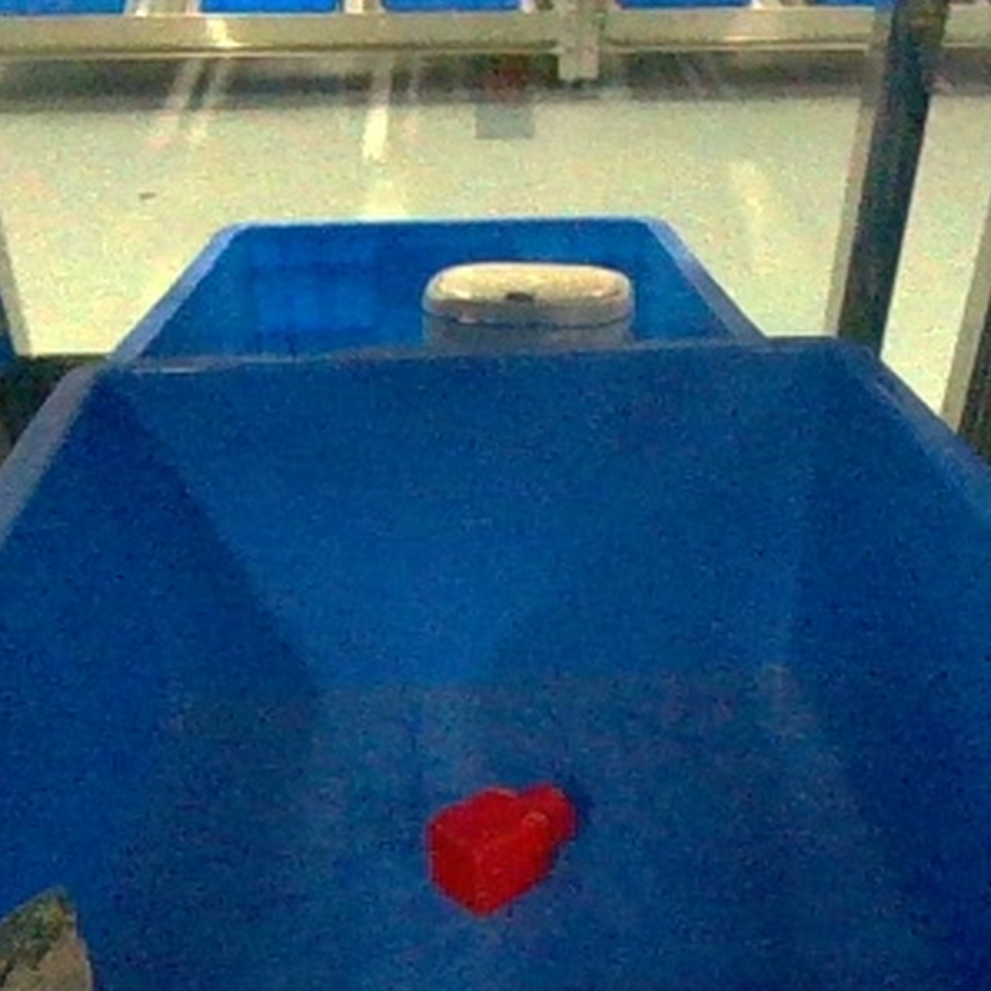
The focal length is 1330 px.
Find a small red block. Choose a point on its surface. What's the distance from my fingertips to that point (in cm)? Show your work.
Where the fingertips would meet: pixel (642, 939), depth: about 10.1 cm
Small red block: pixel (493, 846), depth: about 51.6 cm
Forward = object depth - fingertip depth = 51.6 - 10.1 = 41.5 cm
Right of the fingertips: about -2.1 cm
Down from the fingertips: about 5.8 cm
Straight-line distance = sqrt(forward^2 + right^2 + down^2) = sqrt(41.5^2 + (-2.1)^2 + 5.8^2) = 42.0 cm
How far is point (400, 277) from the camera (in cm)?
101.6
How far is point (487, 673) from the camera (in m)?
0.68
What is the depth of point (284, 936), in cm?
51.9
